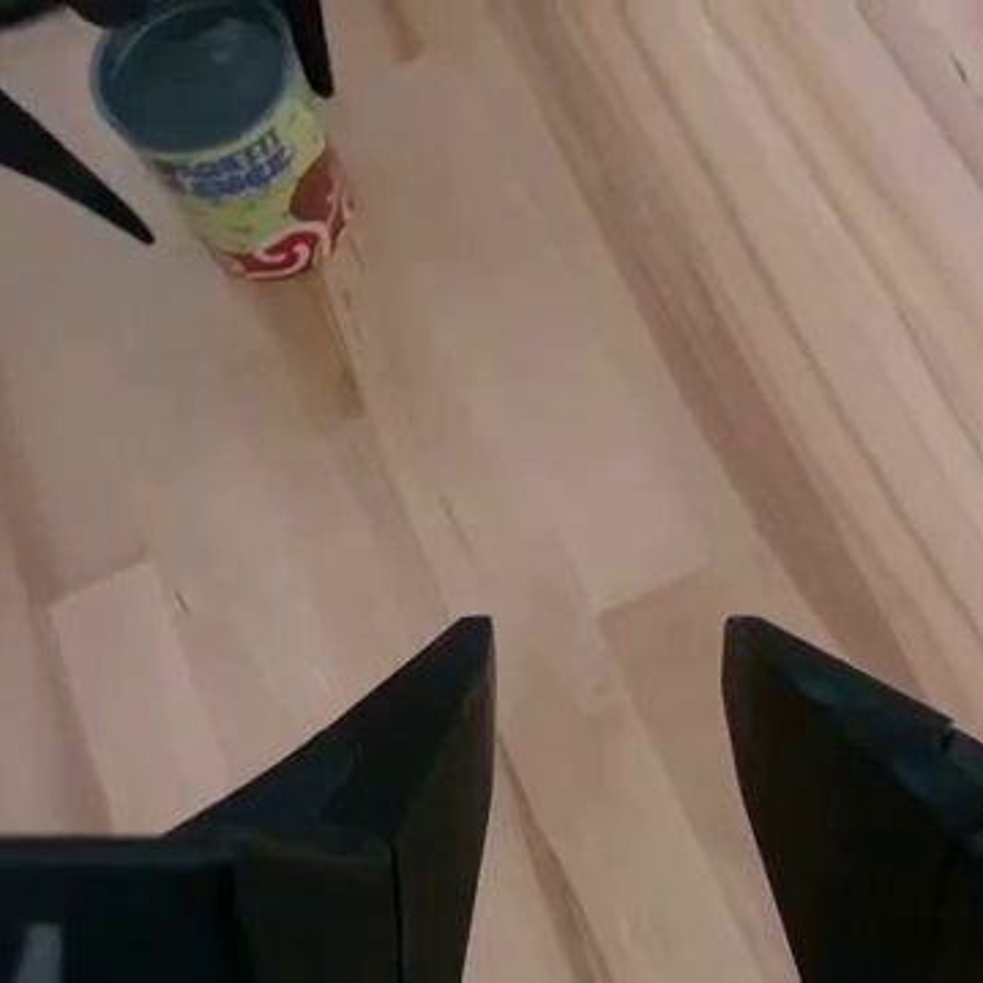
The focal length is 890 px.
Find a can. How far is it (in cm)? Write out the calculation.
Location: (200, 83)
Edges: (150, 169), (313, 107)
Apparent size = sqrt((313 - 150)**2 + (169 - 107)**2) = 174 px
Real size ~ 5.7 cm
Depth = focal length * real size / apparent size = 890 * 5.7 / 174 = 29.2 cm
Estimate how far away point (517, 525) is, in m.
0.32
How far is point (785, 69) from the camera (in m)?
0.37
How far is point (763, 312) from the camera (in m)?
0.34
